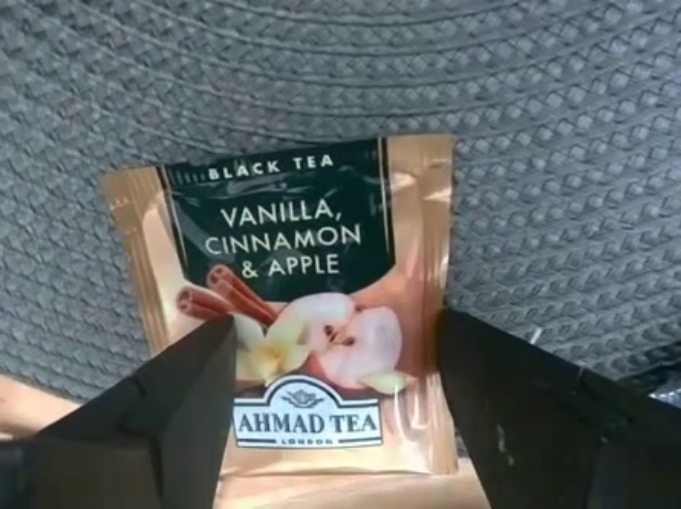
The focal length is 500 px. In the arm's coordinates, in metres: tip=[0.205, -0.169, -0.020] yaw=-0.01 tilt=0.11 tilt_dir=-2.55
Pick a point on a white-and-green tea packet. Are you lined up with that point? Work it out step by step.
White-and-green tea packet: at (299, 266)
Going straight down, the gripper lands at: (333, 325)
Gap right in the image ~ -0.007 m
Gap up in the image ~ 0.018 m
Image right, in the arm's axes = (cos(yaw), sin(yaw)) = (cos(-0.01), sin(-0.01)) = (1.000, -0.010)
Image up, in the arm's axes = (-sin(yaw), cos(yaw)) = (0.010, 1.000)
Move = gap right * image right + gap up * image up = -0.007 * (1.000, -0.010) + 0.018 * (0.010, 1.000) = (-0.007, 0.018) m
Target = tip + move = (0.205, -0.169) + (-0.007, 0.018) = (0.198, -0.151) m
Length of the move = sqrt((-0.007)**2 + 0.018**2) = 0.019 m
Lined up (within 0.02 m)? 0.019 < 0.02, so yes
